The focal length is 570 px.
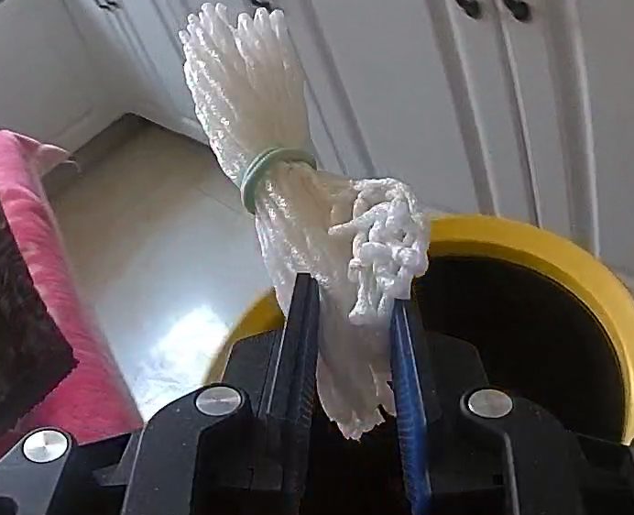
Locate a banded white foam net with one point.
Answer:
[266, 122]

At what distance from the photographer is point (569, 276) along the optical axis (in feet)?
1.058

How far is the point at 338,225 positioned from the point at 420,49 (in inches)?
22.91

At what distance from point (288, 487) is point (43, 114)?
1.973 metres

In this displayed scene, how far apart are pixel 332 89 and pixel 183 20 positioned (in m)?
0.444

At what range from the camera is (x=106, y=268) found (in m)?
1.459

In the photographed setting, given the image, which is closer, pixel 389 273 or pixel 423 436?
pixel 423 436

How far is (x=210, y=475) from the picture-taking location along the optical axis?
0.249 feet

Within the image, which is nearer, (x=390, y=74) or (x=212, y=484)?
(x=212, y=484)

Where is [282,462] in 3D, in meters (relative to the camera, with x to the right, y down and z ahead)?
(-0.005, 0.029, 0.077)

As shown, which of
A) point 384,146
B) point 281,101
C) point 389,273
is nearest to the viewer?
point 389,273

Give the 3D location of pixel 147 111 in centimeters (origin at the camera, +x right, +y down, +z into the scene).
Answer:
(-55.8, -46.1, 173.7)

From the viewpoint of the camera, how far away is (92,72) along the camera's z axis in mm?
1788

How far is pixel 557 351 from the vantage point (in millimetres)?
367

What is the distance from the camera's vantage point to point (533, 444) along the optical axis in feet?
0.243

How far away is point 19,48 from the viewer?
1594mm

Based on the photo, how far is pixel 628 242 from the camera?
24.31 inches

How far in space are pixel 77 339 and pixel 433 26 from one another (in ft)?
1.659
